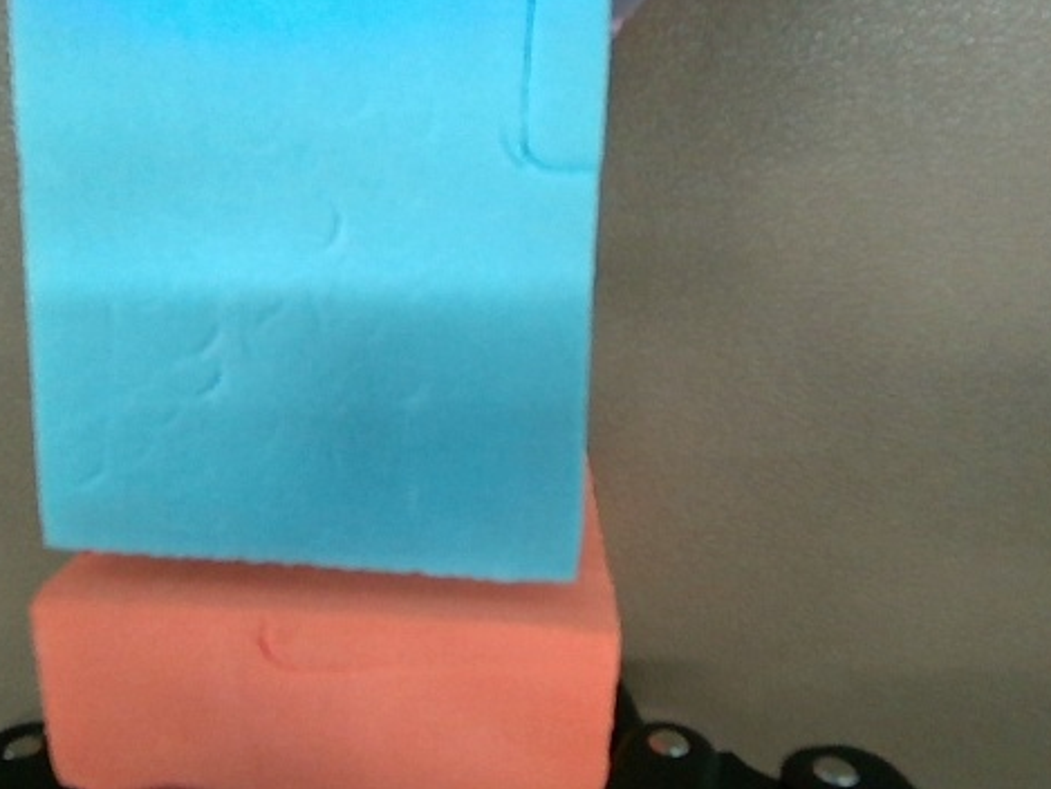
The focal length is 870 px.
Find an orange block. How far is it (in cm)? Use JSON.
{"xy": [415, 709], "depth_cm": 9.1}
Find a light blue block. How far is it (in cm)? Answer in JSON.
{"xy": [310, 178], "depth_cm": 8.5}
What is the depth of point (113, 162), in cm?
8.5
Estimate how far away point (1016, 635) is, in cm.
14.4
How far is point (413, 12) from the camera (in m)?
0.081
